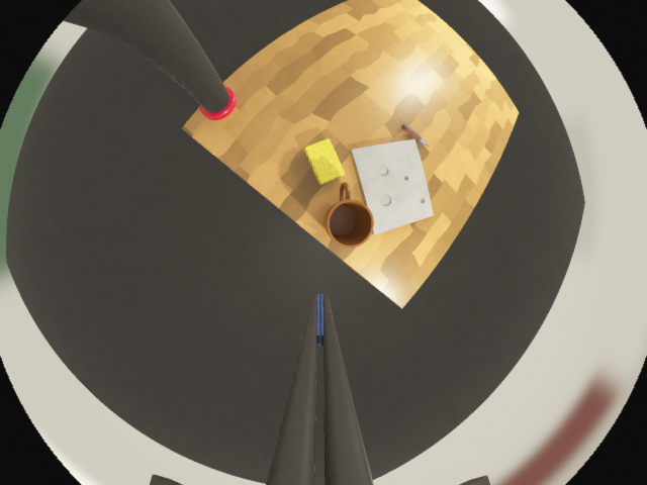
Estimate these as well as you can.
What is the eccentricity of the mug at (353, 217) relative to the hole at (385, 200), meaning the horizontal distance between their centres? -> 120 millimetres
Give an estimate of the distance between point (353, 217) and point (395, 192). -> 124 millimetres
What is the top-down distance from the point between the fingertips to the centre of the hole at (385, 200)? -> 218 millimetres
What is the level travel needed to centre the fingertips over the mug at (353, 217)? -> 99 millimetres
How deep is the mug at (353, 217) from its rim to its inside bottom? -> 87 millimetres
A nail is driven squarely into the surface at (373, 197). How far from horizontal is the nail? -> 90 deg
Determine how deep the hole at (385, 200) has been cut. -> 4 millimetres
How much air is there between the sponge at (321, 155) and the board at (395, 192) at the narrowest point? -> 35 millimetres
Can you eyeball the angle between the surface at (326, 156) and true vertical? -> 90 deg
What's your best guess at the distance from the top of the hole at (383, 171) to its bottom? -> 5 millimetres
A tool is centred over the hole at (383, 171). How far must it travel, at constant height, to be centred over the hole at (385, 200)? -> 71 millimetres
